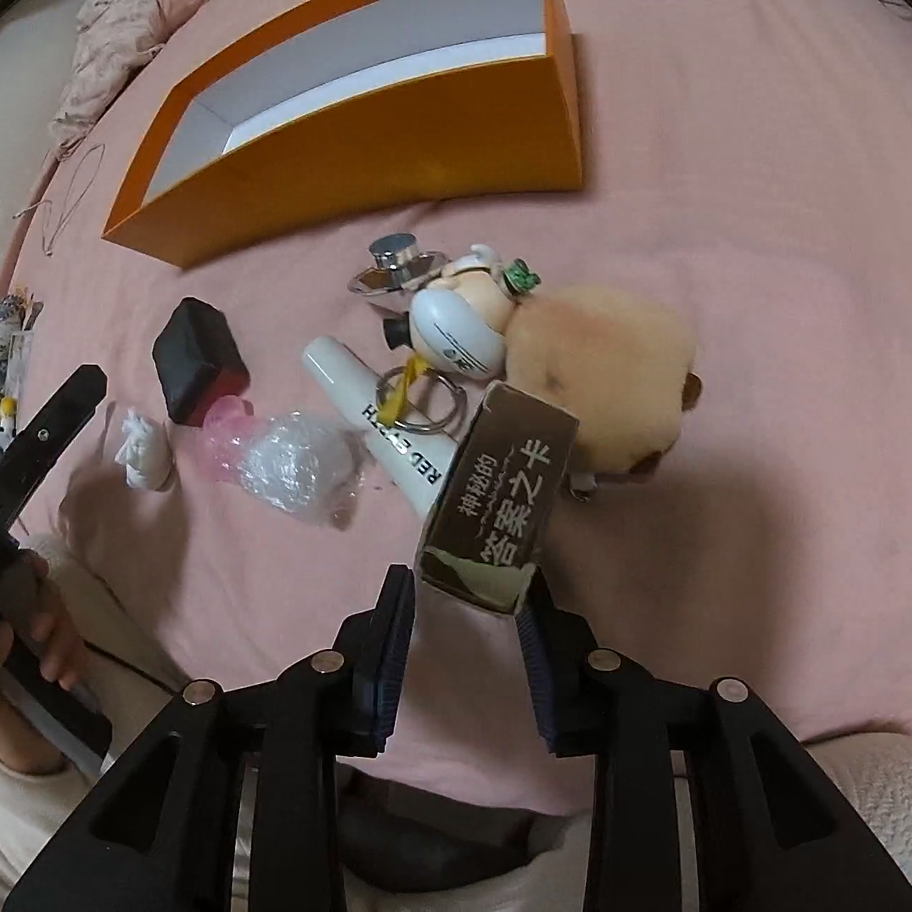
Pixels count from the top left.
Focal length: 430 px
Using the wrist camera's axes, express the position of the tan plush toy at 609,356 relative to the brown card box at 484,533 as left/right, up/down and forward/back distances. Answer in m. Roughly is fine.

Right 0.03m; up 0.04m; forward 0.01m

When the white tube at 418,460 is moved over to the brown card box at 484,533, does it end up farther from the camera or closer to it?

Closer

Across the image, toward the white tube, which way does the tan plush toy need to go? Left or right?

Left

